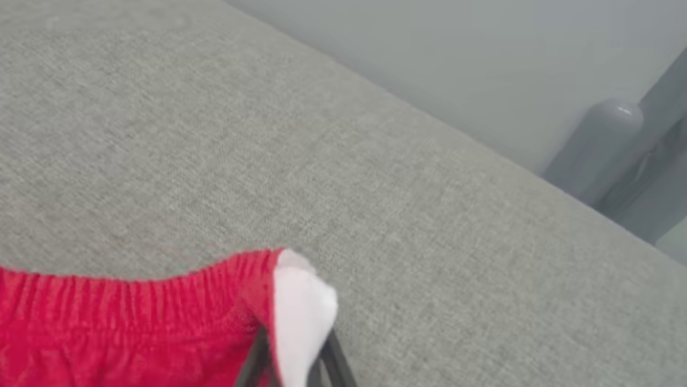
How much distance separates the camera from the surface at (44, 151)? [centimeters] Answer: roughly 15.4 centimeters
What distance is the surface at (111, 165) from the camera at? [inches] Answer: roughly 6.0 inches
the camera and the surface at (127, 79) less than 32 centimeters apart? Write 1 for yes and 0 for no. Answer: 1
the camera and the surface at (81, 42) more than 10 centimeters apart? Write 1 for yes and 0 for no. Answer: 1
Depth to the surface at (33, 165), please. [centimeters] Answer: roughly 14.8 centimeters
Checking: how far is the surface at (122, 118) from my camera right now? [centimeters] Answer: roughly 17.0 centimeters
